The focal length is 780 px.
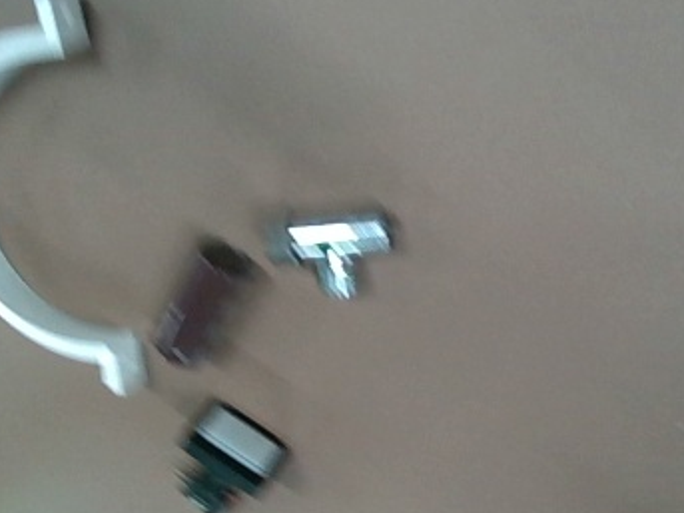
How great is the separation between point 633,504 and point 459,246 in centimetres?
16.0

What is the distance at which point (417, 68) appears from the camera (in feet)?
1.140

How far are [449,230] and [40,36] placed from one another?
0.683 feet

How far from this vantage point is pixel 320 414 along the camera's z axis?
41.1 centimetres

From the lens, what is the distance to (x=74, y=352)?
418mm

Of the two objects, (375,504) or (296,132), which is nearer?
(296,132)

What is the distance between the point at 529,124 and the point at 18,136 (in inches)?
10.17

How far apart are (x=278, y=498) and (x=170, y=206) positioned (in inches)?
6.77

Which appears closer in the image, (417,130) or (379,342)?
(417,130)

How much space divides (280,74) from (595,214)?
6.20 inches

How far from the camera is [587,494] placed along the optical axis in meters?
0.379

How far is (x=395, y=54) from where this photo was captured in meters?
0.349

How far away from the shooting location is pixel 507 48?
334 mm

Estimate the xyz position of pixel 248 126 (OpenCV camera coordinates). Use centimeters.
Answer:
(-4.4, -6.1, 37.8)

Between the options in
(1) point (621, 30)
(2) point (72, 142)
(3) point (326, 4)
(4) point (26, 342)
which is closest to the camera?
(1) point (621, 30)

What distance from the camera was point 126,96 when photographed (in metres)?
0.392

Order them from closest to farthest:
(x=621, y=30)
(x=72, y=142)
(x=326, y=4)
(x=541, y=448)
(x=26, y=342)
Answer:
(x=621, y=30), (x=326, y=4), (x=541, y=448), (x=72, y=142), (x=26, y=342)

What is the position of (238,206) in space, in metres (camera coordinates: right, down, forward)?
(-0.050, -0.024, 0.390)

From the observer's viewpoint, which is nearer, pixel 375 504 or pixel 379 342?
pixel 379 342

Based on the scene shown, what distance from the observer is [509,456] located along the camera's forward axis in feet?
1.267

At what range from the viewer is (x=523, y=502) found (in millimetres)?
391

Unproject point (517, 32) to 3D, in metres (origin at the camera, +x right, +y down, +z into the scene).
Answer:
(0.075, -0.095, 0.331)

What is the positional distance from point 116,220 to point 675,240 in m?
0.275
